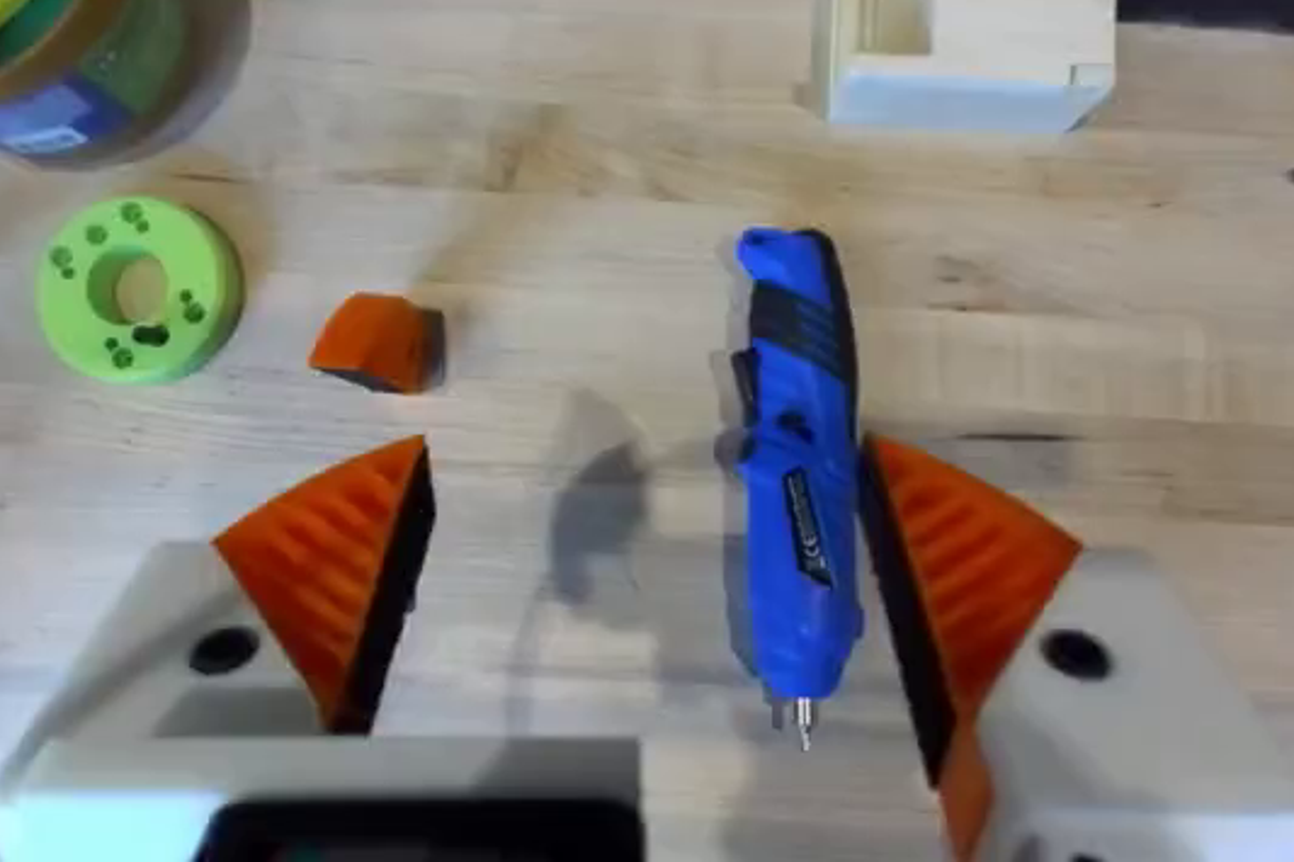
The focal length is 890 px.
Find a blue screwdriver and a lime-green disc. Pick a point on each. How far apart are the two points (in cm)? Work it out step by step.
Blue screwdriver: pixel (797, 365), depth ≈ 38.2 cm
Lime-green disc: pixel (127, 229), depth ≈ 41.3 cm
Difference in the image plane ≈ 31.3 cm
Depth difference = 41.3 − 38.2 = 3.1 cm
Distance = √(difference in the image plane² + depth difference²) = √(31.3² + 3.1²) = 31.5 cm
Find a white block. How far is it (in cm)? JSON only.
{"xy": [943, 59], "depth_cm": 37.9}
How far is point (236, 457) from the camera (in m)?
0.42
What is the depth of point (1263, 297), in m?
0.42
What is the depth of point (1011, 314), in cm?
41.9
